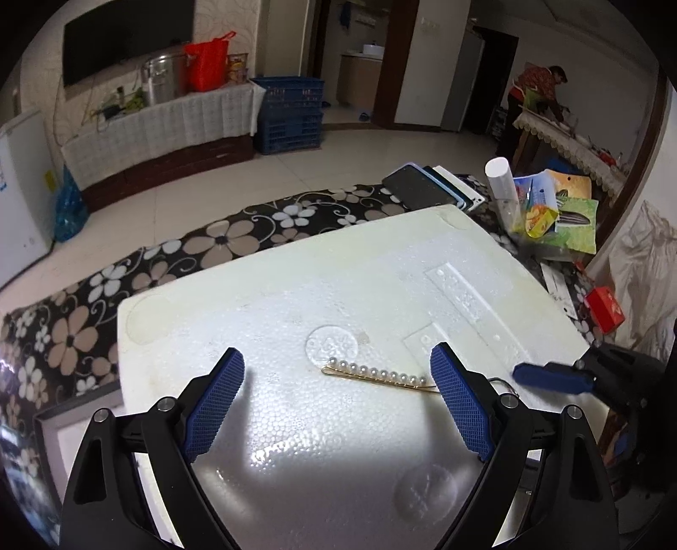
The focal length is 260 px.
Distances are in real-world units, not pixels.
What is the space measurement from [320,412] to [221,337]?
2.73 inches

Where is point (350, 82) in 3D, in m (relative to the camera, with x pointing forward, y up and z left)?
(2.455, 2.358, -0.142)

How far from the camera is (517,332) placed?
16.3cm

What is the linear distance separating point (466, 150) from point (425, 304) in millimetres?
2957

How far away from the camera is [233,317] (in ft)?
0.480

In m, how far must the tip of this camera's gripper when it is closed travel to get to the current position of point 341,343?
0.015

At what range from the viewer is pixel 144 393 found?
0.105m

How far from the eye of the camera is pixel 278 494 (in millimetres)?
87

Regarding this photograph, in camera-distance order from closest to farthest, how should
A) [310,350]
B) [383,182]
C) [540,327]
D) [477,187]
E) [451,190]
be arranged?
[310,350]
[540,327]
[451,190]
[383,182]
[477,187]

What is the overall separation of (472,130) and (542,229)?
12.777 feet

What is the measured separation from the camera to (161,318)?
0.449 feet

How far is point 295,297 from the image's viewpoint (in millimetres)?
162

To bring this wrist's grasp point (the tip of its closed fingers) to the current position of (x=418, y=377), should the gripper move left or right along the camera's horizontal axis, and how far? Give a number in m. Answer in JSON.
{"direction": "right", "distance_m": 0.045}

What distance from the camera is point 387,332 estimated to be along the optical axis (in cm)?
15.3

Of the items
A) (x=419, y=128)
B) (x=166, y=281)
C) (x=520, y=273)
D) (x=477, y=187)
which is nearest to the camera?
(x=520, y=273)

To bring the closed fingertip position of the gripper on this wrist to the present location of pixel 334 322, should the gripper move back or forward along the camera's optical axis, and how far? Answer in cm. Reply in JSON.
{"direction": "forward", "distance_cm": 2.3}

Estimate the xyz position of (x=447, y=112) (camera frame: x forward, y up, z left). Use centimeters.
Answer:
(246.5, 201.2, -131.3)

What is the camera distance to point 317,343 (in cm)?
14.4

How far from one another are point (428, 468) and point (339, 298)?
0.115 metres

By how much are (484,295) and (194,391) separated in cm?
20.2

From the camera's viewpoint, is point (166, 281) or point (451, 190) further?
point (451, 190)

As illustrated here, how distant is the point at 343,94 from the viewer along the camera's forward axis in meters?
2.646

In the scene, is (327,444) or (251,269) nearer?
(327,444)

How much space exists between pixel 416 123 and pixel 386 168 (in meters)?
1.361

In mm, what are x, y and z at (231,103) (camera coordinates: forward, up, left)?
(1078, 951, 575)

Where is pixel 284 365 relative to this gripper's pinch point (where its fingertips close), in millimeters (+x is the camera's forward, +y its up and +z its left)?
(1, -11, 29)

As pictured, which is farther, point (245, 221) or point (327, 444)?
point (245, 221)
